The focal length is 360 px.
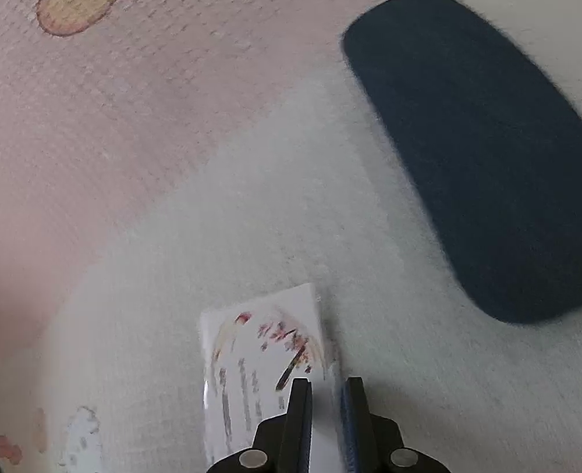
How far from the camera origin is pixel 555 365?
0.084 meters

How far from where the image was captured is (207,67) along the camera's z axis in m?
0.179

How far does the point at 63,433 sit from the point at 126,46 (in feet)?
1.075

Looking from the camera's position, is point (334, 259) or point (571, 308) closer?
point (571, 308)

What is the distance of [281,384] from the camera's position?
11.9 cm

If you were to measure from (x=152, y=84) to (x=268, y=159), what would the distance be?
81 mm

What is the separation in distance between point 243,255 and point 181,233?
0.199 feet

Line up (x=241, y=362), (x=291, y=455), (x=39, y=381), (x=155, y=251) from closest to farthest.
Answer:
1. (x=291, y=455)
2. (x=241, y=362)
3. (x=155, y=251)
4. (x=39, y=381)

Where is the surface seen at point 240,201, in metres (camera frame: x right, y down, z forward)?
(-0.026, -0.018, 0.185)

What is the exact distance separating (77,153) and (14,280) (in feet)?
0.579

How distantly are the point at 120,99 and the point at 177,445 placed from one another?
0.625 feet

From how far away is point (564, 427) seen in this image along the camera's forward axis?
0.074 meters

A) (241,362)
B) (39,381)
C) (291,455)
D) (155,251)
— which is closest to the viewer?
(291,455)

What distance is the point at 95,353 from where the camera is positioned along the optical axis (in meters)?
0.239

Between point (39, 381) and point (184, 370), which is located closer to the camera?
point (184, 370)

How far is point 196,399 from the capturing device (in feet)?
0.502

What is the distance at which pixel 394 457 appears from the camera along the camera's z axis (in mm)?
66

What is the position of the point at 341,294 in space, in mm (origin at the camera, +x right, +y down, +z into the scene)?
(19, 22, 136)

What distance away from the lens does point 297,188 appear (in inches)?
6.47

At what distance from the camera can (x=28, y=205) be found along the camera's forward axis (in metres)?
0.217

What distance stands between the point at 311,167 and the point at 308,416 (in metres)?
0.108

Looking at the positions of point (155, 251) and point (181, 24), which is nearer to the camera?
point (181, 24)

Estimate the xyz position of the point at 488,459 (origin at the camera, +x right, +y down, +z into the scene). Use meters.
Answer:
(0.063, 0.069, 0.084)
